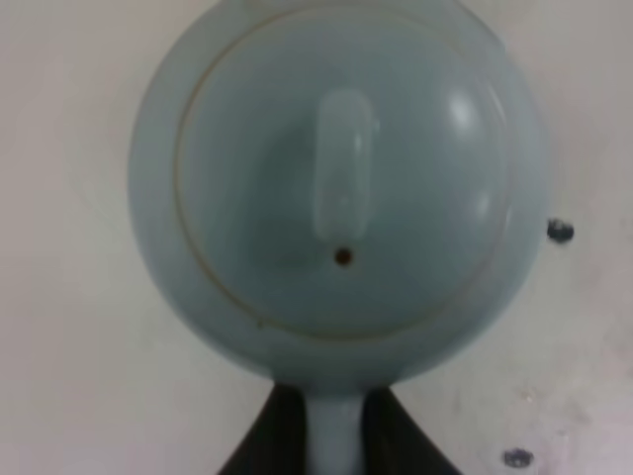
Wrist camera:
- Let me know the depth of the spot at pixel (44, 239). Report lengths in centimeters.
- 29.6 centimeters.
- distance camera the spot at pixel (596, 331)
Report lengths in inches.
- It's roughly 9.1 inches from the lens.
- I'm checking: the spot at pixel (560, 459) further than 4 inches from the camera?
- yep
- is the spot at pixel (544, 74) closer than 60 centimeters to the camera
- yep
